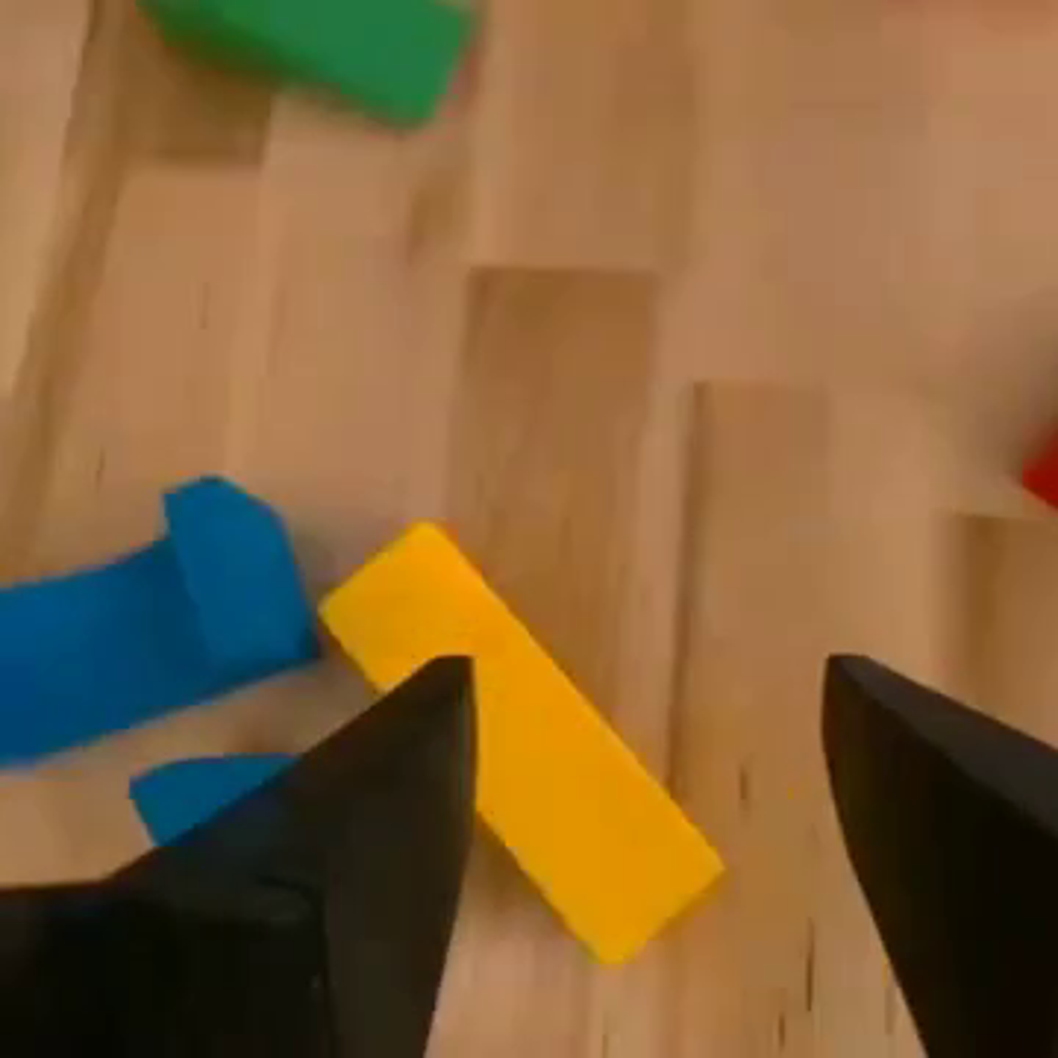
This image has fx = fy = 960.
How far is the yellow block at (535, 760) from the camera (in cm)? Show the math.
True span: about 7.4 cm
Edge pixels: (369, 561), (667, 918)
Span in pixels = sqrt((667 - 369)^2 + (918 - 561)^2) = 465 px
Distance = focal length * true span / span in pixels = 960 * 7.4 / 465 = 15.3 cm
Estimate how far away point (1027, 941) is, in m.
0.067
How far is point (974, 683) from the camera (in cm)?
16.6
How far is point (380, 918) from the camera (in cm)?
7.1
